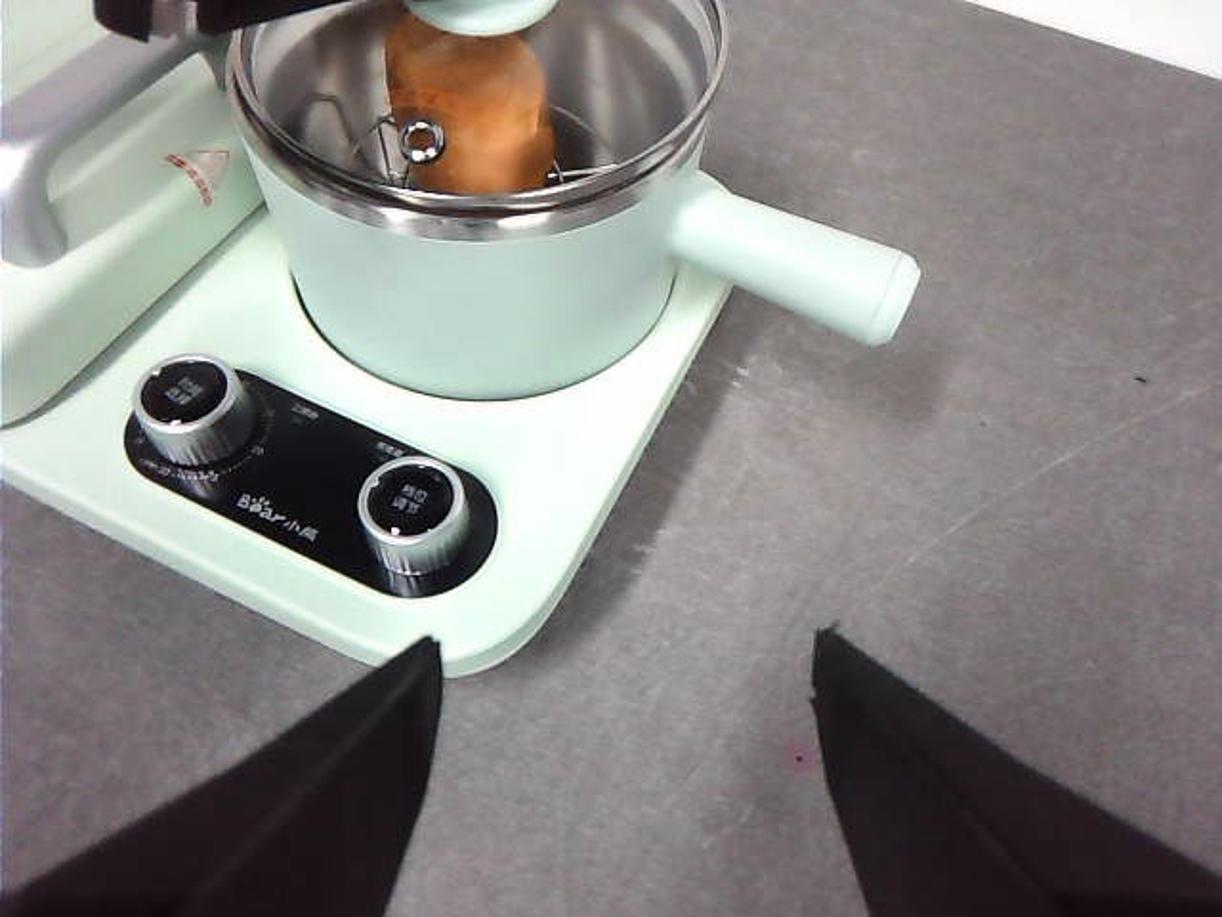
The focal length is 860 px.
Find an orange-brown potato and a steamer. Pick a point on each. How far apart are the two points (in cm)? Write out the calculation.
Orange-brown potato: pixel (468, 98), depth ≈ 27.3 cm
Steamer: pixel (499, 268), depth ≈ 26.1 cm
Offset across the image ≈ 5.7 cm
Depth offset = 27.3 - 26.1 = 1.2 cm
Straight-line distance = √(offset across the image² + depth offset²) = √(5.7² + 1.2²) = 5.8 cm
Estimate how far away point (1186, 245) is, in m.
0.48
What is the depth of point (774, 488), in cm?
37.4
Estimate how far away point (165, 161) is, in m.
0.32
